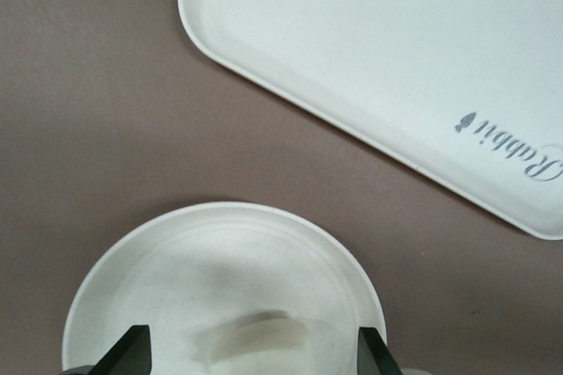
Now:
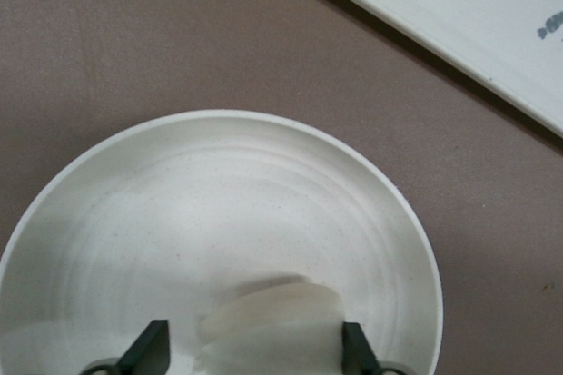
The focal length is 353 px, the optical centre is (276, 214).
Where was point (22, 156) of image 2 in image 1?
[77, 228]
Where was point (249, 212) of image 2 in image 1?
[244, 264]
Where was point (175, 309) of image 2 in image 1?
[191, 337]
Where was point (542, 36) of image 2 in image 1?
[458, 131]
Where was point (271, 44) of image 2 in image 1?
[257, 143]
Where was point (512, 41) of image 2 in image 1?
[437, 133]
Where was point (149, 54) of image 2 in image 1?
[169, 153]
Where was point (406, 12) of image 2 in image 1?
[356, 116]
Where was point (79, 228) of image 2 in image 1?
[120, 281]
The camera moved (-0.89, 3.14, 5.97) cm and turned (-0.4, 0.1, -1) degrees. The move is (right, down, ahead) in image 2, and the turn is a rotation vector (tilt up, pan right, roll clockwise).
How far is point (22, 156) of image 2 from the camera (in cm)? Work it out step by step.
In image 1: (77, 228)
Lens distortion: small
Without the rotation = (77, 228) rotated by (0.4, -0.1, 1) degrees = (76, 222)
Disparity in y = 222 − 156 = 66 px
Pixels from centre = 222 − 214 = 8 px
Depth = (focal length × move down − pixels from centre × move ahead) / disparity = (353 × 3.14 − 8 × 5.97) / 66 = (1108.42 − 47.76) / 66 = 1060.66 / 66 = 16.1 cm
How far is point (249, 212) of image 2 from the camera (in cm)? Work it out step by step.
In image 1: (244, 264)
Lens distortion: small
Without the rotation = (244, 264) rotated by (0.4, -0.1, 1) degrees = (243, 261)
Disparity in y = 261 − 212 = 49 px
Pixels from centre = 261 − 214 = 47 px
Depth = (focal length × move down − pixels from centre × move ahead) / disparity = (353 × 3.14 − 47 × 5.97) / 49 = (1108.42 − 280.59) / 49 = 827.83 / 49 = 16.9 cm
